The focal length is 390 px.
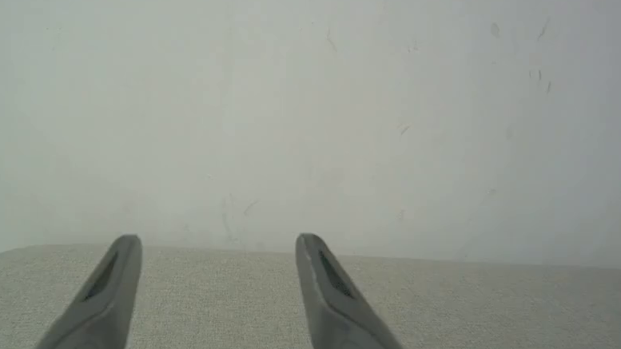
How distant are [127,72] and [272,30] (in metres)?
0.190

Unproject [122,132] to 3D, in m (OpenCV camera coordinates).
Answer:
(-0.255, -0.060, 0.506)

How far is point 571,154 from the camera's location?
62.9 centimetres

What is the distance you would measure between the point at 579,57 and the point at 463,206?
0.774 ft

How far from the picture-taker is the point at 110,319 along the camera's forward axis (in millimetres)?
71

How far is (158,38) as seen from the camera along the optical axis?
476 millimetres

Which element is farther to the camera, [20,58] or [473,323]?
[20,58]

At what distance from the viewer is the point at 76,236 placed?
54.5 cm

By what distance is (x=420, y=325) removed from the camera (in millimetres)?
339

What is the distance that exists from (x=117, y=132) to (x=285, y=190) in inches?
9.84

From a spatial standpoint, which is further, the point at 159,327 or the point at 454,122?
the point at 454,122

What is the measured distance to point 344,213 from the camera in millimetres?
607

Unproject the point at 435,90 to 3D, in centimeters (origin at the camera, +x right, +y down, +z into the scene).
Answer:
(15.9, -10.8, 56.1)

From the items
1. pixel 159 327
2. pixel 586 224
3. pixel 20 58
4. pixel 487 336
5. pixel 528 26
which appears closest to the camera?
pixel 159 327

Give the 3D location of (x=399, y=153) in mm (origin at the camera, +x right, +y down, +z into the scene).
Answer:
(120, -27, 585)

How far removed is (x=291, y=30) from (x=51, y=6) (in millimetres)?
292

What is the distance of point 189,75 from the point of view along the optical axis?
0.497m

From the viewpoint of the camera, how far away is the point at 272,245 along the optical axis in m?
0.608

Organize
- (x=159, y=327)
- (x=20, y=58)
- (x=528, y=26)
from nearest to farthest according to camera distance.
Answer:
(x=159, y=327) → (x=20, y=58) → (x=528, y=26)

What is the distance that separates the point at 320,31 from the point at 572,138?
0.390m

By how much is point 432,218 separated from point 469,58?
8.97 inches

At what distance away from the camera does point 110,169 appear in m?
0.520
